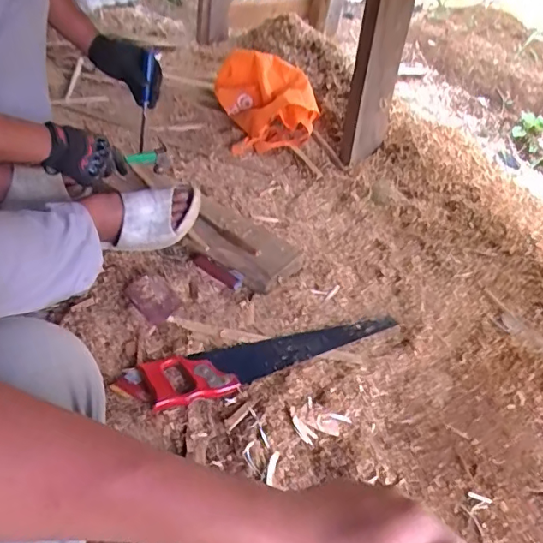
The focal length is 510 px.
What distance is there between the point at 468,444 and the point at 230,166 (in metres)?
0.839

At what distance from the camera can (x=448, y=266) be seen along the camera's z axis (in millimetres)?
1054

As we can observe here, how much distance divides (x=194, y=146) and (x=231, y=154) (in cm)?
9.9

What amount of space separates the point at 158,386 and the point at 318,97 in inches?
36.52

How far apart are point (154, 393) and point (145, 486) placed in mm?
558

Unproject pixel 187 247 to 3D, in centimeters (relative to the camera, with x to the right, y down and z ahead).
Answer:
(-16.6, -4.6, 101.4)

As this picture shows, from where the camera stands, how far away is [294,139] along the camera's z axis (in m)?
1.356

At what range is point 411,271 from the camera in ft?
3.478

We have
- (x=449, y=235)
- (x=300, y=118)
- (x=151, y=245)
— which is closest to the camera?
(x=151, y=245)

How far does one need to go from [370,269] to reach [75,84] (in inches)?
38.61

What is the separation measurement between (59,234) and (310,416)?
49.0 centimetres

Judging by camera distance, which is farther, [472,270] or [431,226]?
[431,226]

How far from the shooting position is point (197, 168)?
1.266 meters

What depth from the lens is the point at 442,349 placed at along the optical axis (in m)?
0.914

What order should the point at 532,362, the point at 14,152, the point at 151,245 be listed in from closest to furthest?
the point at 14,152 < the point at 532,362 < the point at 151,245

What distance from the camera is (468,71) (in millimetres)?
2601

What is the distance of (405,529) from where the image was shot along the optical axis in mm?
282

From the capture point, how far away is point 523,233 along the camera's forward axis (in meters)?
1.079

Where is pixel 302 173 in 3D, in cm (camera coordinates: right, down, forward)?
(7.9, -24.9, 130.4)

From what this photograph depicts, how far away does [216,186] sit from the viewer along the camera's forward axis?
124.4 cm

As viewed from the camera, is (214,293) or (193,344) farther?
(214,293)

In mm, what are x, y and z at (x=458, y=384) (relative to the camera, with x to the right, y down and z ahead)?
(315, 190, 866)

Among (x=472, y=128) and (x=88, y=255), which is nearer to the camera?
(x=88, y=255)
